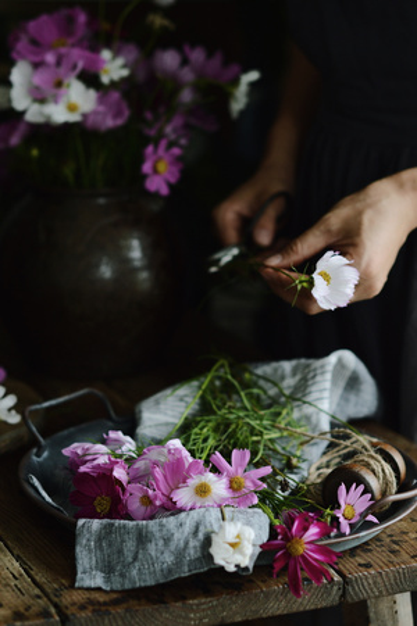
1. i need the depth for pixel 34,107
4.5 ft
2. Between the gray cloth at 193,528 and the scissors at 246,242, how far is it?
1.7 ft
3. how far between the magenta cosmos flower at 302,551 and the tray handle at 63,401
1.4 ft
4. What's the camera's distance to the tray handle at 63,401?
4.3 ft
5. Find the depth of the scissors at 246,242.
4.7 ft
